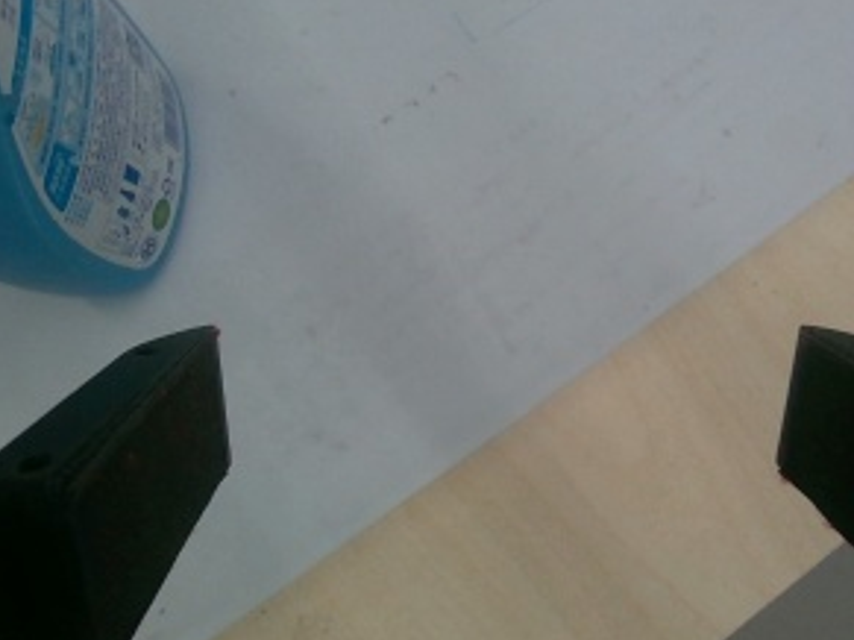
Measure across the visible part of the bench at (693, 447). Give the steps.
Physical span ≈ 10.9 cm
Opposite edges: (621, 347), (791, 583)
Span in pixels = √((791 − 621)² + (583 − 347)²) = 291 px
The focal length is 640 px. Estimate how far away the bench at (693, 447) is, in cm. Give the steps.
Depth = focal length × physical span / span in pixels = 640 × 10.9 / 291 = 24.0 cm
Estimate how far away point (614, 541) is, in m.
0.242
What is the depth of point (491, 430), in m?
0.248
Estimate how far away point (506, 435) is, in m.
0.248
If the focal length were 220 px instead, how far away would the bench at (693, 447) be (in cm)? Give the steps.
Depth = focal length × physical span / span in pixels = 220 × 10.9 / 291 = 8.2 cm
